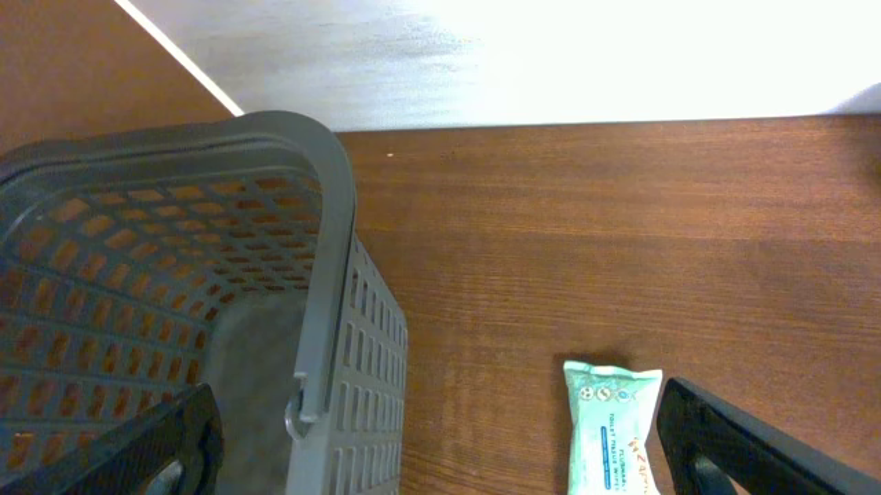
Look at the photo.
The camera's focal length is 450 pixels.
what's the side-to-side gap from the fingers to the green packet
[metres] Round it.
0.15 m right
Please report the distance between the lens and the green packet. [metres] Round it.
approx. 0.40 m
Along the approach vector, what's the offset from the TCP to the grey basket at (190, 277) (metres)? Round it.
approx. 0.33 m
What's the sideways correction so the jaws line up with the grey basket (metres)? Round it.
0.26 m left
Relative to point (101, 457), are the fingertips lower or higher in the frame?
higher
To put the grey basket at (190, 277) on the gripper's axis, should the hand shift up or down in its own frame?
down
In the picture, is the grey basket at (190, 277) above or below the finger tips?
above
